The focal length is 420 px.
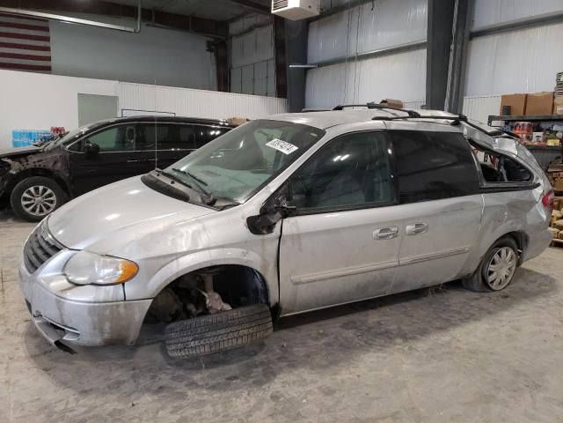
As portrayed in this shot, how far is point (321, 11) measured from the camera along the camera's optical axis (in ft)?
38.2

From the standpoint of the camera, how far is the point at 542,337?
2.91m

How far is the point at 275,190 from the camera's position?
236 cm

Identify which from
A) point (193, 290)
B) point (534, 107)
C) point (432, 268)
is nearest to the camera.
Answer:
point (193, 290)

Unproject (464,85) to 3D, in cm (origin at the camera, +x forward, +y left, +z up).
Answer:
(859, -376, 260)

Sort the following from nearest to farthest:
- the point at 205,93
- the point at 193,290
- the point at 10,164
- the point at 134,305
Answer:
the point at 134,305, the point at 193,290, the point at 10,164, the point at 205,93

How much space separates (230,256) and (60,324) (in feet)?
2.96

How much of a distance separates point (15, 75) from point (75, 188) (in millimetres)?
5410

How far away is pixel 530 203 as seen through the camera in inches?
139

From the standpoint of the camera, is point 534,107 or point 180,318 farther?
point 534,107

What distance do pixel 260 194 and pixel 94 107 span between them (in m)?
9.41

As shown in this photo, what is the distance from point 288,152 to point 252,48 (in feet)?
41.7

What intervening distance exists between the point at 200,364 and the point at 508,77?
26.2 ft

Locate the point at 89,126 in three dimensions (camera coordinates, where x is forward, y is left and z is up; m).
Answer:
(5.78, 2.67, 1.18)

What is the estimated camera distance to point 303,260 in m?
2.45

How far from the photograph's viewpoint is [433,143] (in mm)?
3057

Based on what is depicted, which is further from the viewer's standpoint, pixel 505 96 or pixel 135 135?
pixel 505 96

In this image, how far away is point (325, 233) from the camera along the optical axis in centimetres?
248

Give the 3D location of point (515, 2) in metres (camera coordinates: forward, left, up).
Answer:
(7.65, -4.31, 3.84)

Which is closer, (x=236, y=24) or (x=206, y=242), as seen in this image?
(x=206, y=242)

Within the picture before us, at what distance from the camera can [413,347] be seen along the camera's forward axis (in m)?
2.68

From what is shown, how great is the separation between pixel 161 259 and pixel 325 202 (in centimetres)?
102

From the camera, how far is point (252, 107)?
1230cm
